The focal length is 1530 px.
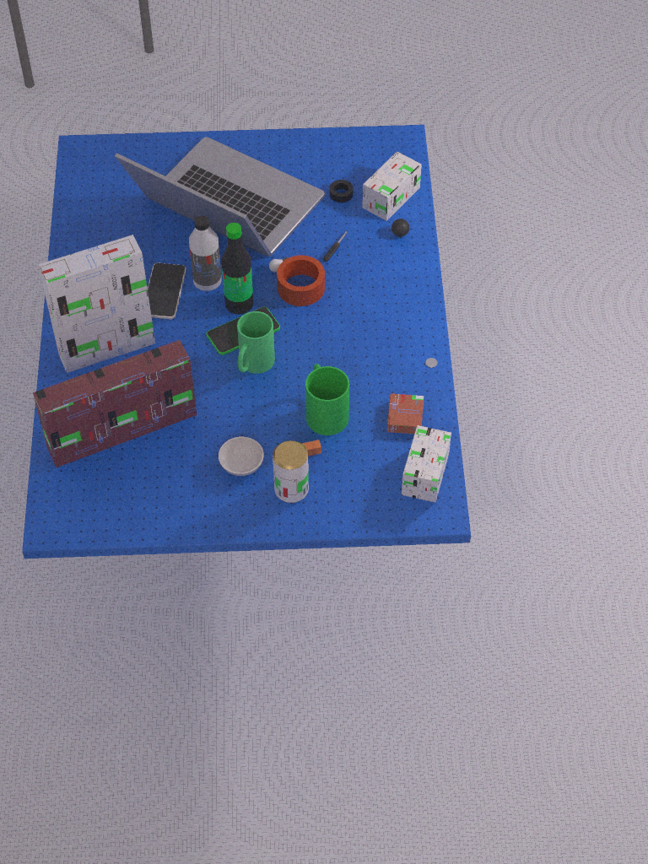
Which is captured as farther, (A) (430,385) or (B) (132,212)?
(B) (132,212)

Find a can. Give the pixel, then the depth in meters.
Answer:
[290,471], 2.843 meters

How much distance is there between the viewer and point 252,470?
2943mm

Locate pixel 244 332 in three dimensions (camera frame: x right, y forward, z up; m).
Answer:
(-0.162, 3.103, 0.203)

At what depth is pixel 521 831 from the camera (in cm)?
320.5

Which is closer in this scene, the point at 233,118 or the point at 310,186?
the point at 310,186

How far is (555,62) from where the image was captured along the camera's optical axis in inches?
181.67

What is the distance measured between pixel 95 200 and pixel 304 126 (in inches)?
47.29

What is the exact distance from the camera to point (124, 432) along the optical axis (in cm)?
299.5

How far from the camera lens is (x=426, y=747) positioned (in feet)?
10.882

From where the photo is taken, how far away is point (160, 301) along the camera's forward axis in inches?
126.91

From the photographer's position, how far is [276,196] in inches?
133.79

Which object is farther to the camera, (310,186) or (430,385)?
(310,186)

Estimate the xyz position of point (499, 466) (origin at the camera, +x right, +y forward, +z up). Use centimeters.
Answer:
(43.2, 375.0, -8.4)

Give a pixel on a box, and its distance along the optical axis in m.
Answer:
(404,413), 3.026 m

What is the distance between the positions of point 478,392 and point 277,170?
825 mm

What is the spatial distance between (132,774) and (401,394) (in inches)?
40.00

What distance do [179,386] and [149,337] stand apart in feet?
0.740

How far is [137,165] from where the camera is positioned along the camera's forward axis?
319.5 cm
